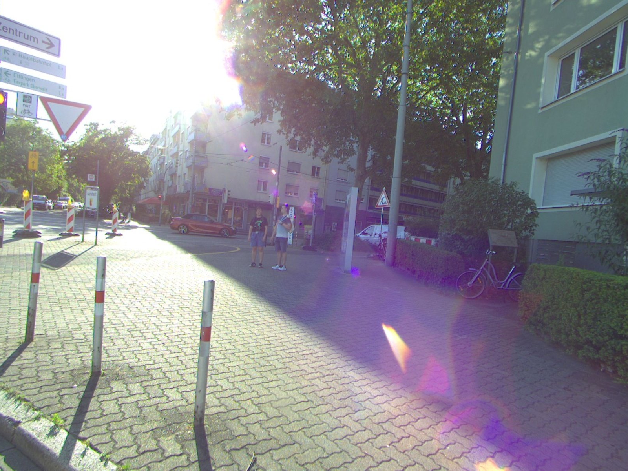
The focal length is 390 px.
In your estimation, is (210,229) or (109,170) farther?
(109,170)

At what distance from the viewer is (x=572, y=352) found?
4814mm

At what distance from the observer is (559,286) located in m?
5.03

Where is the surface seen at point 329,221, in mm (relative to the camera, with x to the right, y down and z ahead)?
(2013, -1698, 51503)

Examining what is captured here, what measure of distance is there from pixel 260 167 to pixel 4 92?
40.3 m

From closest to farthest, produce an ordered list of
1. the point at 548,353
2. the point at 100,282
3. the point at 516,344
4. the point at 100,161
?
the point at 548,353, the point at 516,344, the point at 100,282, the point at 100,161

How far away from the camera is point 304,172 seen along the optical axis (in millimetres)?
49052

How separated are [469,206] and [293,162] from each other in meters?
40.0

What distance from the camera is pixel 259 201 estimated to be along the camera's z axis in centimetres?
4640

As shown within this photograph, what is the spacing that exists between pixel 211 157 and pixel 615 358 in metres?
43.0

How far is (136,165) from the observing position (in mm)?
40899

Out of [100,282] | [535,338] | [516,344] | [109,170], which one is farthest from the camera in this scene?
[109,170]

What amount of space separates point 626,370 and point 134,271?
28.2ft

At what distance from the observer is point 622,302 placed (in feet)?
13.2

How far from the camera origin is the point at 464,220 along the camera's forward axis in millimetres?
9202

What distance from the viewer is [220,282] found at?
26.5ft

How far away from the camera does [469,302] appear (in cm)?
839

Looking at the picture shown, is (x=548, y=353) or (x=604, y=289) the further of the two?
(x=548, y=353)

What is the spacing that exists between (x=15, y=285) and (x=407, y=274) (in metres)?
9.80

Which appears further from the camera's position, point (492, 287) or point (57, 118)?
point (492, 287)

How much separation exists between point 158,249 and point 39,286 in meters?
6.71

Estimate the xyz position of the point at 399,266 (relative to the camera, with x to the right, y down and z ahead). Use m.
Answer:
(2.99, 1.04, 13.52)

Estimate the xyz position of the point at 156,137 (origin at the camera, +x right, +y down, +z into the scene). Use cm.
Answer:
(-2967, -1758, 7314)
